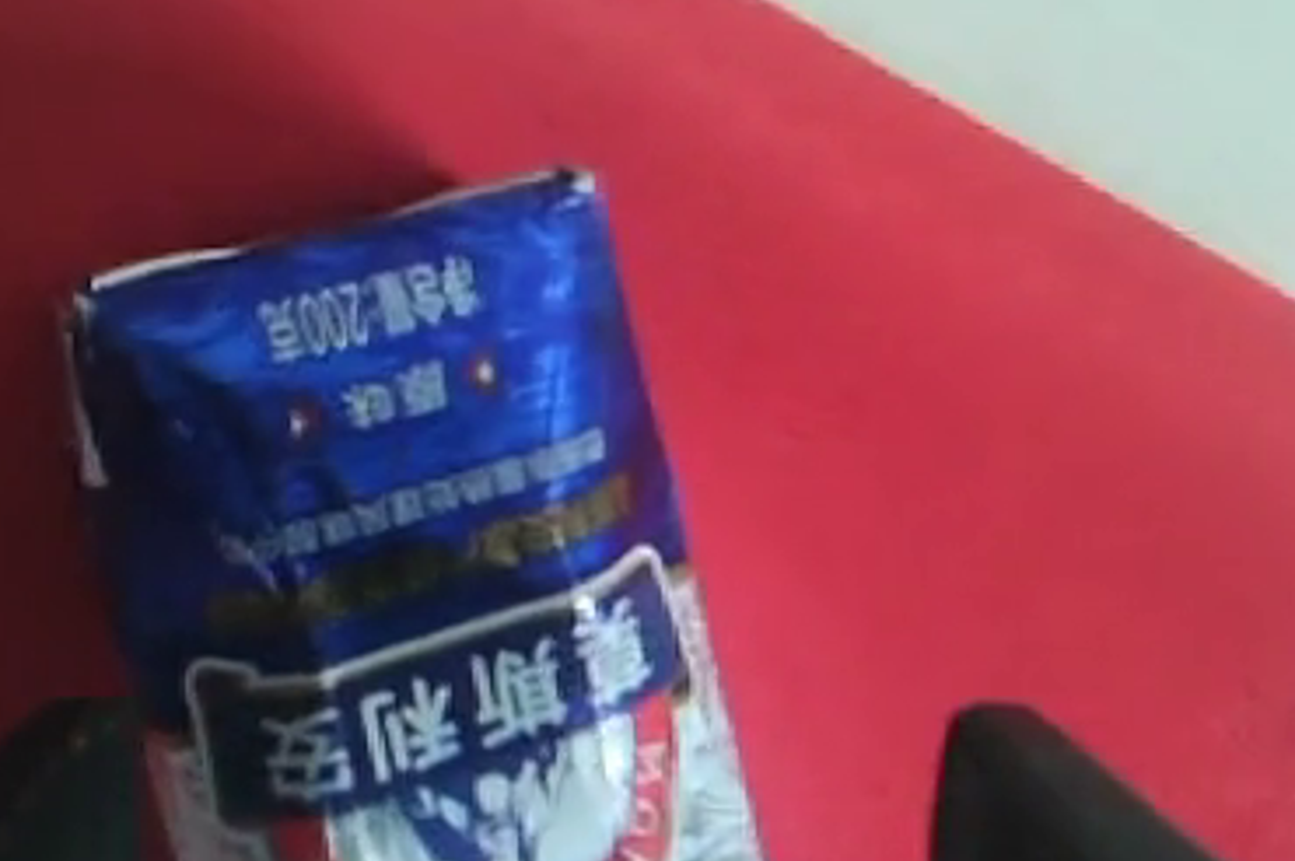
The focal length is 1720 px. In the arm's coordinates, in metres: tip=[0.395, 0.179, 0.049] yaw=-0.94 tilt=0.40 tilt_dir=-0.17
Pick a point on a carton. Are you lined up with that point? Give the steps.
Carton: at (439, 631)
Going straight down, the gripper lands at: (451, 725)
Gap right in the image ≈ -0.001 m
Gap up in the image ≈ 0.007 m
Image right, in the arm's axes = (cos(yaw), sin(yaw)) = (cos(-0.94), sin(-0.94)) = (0.590, -0.808)
Image up, in the arm's axes = (-sin(yaw), cos(yaw)) = (0.808, 0.590)
Move = gap right · image right + gap up · image up = -0.001 · (0.590, -0.808) + 0.007 · (0.808, 0.590) = (0.005, 0.005) m
Target = tip + move = (0.395, 0.179) + (0.005, 0.005) = (0.400, 0.184) m
Distance to move = √(0.005² + 0.005²) = 0.007 m
Lined up (within 0.02 m)? 0.007 < 0.02, so yes
